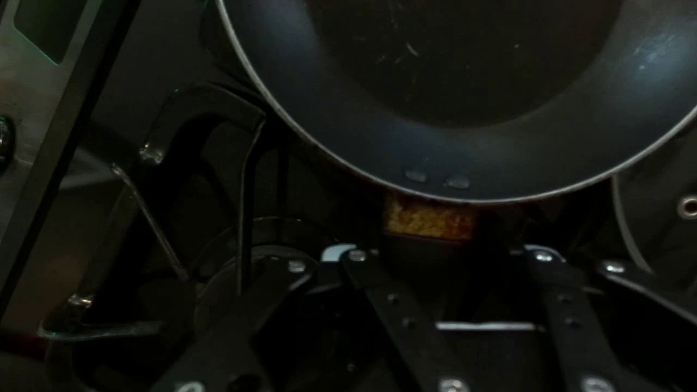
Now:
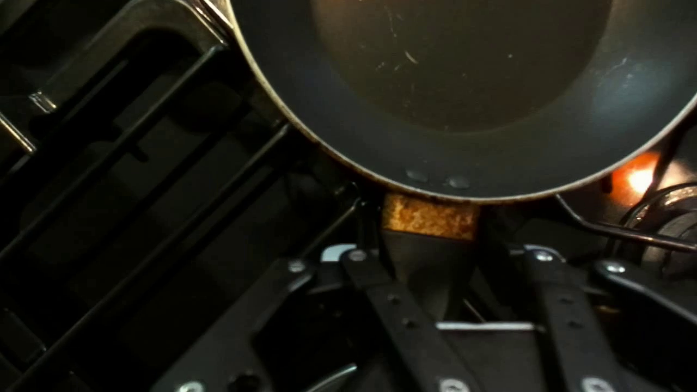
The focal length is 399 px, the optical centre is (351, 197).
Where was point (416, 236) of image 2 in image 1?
moved
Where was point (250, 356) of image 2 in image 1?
on the gripper
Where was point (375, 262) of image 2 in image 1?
on the gripper
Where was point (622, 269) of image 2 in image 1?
on the gripper
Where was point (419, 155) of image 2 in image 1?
moved
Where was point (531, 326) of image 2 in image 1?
on the gripper
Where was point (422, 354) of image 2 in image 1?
on the gripper
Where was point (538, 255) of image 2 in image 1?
on the gripper
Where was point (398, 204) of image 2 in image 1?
moved
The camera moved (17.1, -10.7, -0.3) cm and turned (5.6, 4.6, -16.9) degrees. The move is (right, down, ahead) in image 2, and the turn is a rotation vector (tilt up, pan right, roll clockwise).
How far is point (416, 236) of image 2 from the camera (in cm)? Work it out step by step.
Match in image 1: it moved, so can't triangulate
Depth ≈ 15.9 cm
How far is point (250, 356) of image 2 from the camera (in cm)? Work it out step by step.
Match in image 1: it moves with the camera, so can't triangulate
Depth ≈ 8.5 cm
